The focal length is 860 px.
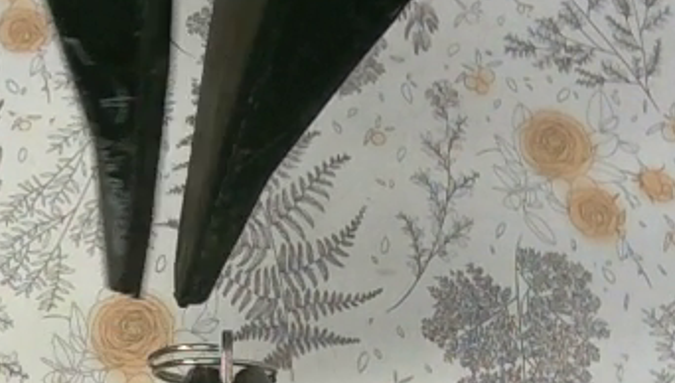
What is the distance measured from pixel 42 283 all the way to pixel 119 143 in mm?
277

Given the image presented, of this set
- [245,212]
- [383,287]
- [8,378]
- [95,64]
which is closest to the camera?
[95,64]

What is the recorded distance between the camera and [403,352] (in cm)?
40.2

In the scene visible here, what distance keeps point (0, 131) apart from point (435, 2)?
24.3 cm

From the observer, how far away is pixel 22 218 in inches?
15.66

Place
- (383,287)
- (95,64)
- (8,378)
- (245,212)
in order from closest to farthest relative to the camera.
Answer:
(95,64) → (245,212) → (8,378) → (383,287)

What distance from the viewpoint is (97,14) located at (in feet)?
0.381

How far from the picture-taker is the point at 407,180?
441 millimetres

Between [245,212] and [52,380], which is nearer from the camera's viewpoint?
[245,212]

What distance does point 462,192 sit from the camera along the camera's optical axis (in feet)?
1.453

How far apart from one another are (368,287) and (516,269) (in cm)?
7.5

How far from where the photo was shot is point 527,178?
0.453 metres

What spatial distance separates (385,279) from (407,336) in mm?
30

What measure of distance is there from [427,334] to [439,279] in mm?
29

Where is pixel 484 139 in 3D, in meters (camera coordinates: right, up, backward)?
(0.074, 0.026, -0.459)

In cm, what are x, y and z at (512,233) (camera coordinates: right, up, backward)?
(8.5, -2.2, -43.8)

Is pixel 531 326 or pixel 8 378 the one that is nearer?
pixel 8 378

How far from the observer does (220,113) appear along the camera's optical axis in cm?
14.6

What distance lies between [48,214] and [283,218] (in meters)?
0.114

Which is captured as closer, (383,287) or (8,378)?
(8,378)

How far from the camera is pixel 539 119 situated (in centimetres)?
46.9

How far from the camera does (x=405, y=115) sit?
1.500 feet

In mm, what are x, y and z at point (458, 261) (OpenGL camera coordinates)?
(58, -35, -427)
